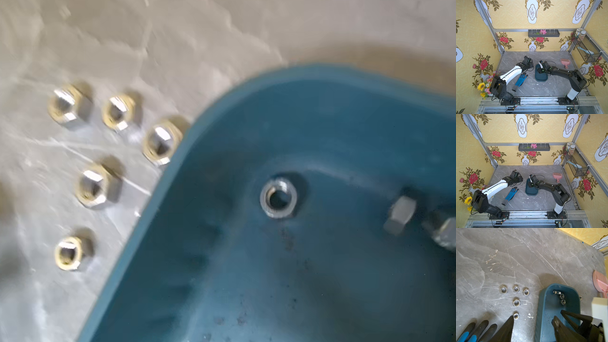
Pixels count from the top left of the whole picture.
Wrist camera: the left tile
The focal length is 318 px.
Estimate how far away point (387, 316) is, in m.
0.14
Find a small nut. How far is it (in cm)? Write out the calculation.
Position in the image: (278, 198)
Endpoints: (270, 216), (288, 180)
Span in pixels = sqrt((288 - 270)^2 + (216 - 180)^2) = 40 px
True span: about 2.0 cm
Distance = focal length * true span / span in pixels = 318 * 2.0 / 40 = 15.9 cm
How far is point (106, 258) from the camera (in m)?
0.19
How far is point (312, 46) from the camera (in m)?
0.18
